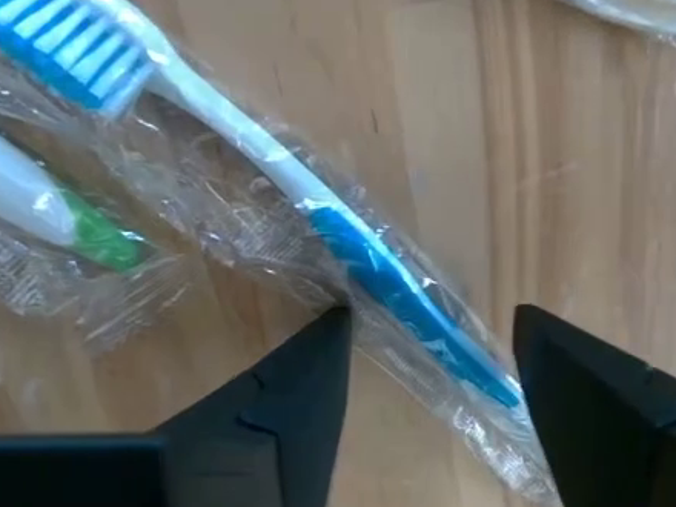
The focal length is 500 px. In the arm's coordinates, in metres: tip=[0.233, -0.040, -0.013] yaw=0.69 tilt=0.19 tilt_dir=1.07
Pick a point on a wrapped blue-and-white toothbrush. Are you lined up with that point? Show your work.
Wrapped blue-and-white toothbrush: pixel (351, 246)
Spot straight below the gripper: (440, 322)
Gap right in the picture ≈ -0.019 m
Gap up in the picture ≈ 0.021 m
Picture right, in the arm's axes = (cos(yaw), sin(yaw)) = (cos(0.69), sin(0.69)) = (0.771, 0.637)
Picture up, in the arm's axes = (-sin(yaw), cos(yaw)) = (-0.637, 0.771)
Move = gap right × picture right + gap up × picture up = -0.019 × (0.771, 0.637) + 0.021 × (-0.637, 0.771) = (-0.028, 0.004) m
Target = tip + move = (0.233, -0.040) + (-0.028, 0.004) = (0.205, -0.036) m
Distance to move = √((-0.028)² + 0.004²) = 0.028 m
Lined up (within 0.02 m)? 0.028 ≥ 0.02, so no
